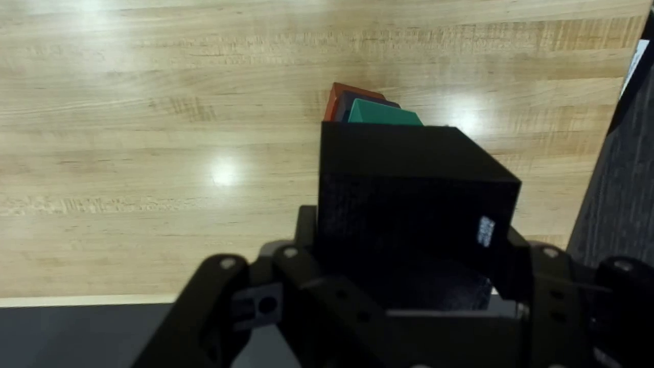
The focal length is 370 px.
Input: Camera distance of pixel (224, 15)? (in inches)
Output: 12.8
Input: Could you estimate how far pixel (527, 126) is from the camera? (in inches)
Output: 14.6
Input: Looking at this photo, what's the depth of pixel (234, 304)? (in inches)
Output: 4.2
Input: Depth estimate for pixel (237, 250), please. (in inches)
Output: 17.9
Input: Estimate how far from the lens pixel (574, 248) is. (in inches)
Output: 68.1
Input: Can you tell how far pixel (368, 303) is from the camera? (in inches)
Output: 3.5
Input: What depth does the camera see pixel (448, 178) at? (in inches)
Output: 4.7
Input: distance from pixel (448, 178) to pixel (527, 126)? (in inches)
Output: 11.9
